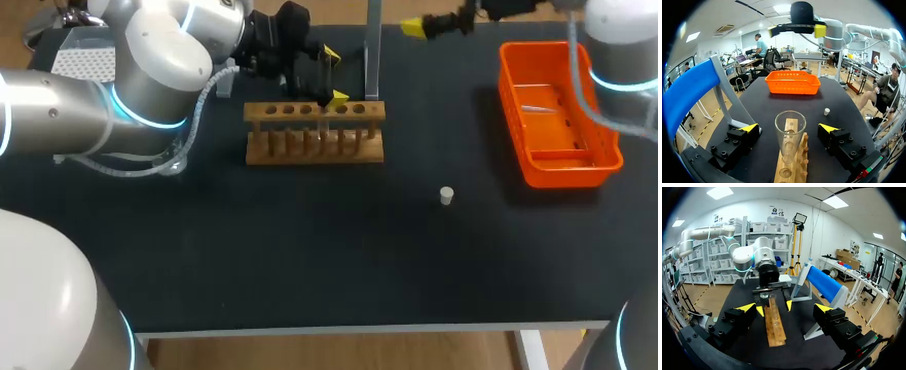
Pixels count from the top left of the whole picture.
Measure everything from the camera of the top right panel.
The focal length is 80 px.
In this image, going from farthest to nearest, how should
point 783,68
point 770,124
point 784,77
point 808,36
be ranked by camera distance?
point 808,36, point 783,68, point 784,77, point 770,124

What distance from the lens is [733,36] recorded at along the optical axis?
3.48m

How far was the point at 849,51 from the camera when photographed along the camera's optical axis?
3514 millimetres

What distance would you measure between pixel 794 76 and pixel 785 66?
11.406 ft

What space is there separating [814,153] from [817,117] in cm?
14.8

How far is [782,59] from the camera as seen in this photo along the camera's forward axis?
283.1 centimetres

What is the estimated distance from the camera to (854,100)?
150.6cm

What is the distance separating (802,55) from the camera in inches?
74.47

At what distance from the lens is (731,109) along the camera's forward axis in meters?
0.35

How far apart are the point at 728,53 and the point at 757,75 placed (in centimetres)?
151.2

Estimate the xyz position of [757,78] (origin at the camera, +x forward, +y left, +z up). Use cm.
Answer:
(66.7, 26.3, 14.5)

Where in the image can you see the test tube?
(790, 137)

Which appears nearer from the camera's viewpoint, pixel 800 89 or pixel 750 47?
pixel 800 89

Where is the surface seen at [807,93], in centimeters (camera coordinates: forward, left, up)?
(43.4, -10.7, 0.7)

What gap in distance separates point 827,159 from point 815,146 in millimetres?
63

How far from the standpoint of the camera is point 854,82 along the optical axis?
231.0 cm

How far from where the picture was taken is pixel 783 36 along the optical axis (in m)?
3.93

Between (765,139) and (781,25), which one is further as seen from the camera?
(765,139)
